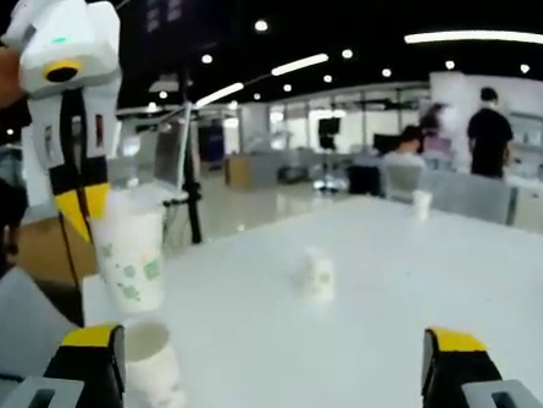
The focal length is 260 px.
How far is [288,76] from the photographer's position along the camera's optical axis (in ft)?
17.767

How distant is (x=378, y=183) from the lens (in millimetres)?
4160

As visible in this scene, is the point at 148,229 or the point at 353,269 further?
the point at 353,269

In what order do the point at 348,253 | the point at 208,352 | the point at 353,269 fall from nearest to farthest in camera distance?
1. the point at 208,352
2. the point at 353,269
3. the point at 348,253

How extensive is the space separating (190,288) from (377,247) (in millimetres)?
467

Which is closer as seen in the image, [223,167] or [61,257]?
[61,257]

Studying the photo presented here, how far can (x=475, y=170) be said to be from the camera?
5.921 feet

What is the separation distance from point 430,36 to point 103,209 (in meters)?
3.774

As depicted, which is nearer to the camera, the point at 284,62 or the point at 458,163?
the point at 458,163

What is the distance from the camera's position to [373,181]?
423.7cm

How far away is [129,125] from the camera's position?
527.0 centimetres

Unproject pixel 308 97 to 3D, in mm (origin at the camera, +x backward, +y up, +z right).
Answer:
(-5481, 2425, 825)

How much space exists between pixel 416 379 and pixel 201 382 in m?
0.269

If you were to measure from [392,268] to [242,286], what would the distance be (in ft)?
1.077

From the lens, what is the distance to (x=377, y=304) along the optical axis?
0.396 meters

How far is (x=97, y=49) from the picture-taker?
0.360 ft

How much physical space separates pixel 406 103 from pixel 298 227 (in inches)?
212.86

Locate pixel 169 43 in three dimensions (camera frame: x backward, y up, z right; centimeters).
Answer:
(-57.3, 44.6, -27.9)

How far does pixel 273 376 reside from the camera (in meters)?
0.268

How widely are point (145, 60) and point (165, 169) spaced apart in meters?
0.349

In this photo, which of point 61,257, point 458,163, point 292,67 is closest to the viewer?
point 61,257

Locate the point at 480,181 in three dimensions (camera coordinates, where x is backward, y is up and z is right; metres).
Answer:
(-0.807, 0.106, 0.855)

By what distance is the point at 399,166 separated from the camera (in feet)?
6.729
